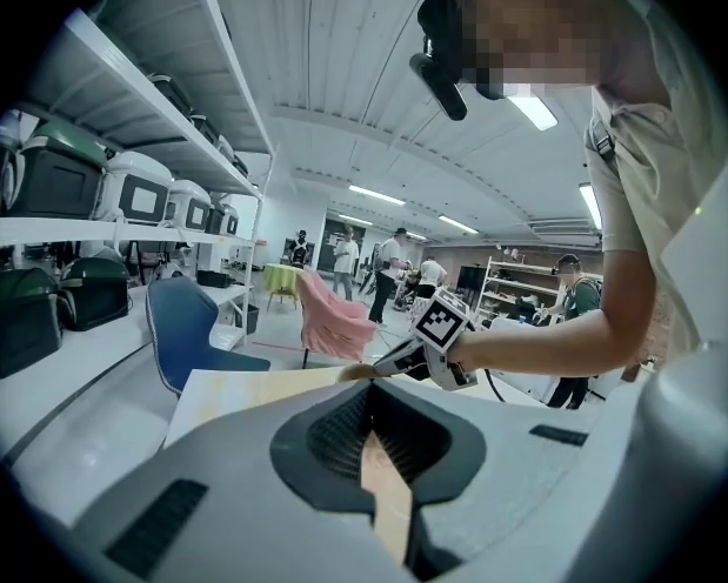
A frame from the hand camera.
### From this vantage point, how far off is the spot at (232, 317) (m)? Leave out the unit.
2.037

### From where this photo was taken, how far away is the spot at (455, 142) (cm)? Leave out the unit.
180.7

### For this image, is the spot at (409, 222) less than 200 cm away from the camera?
No

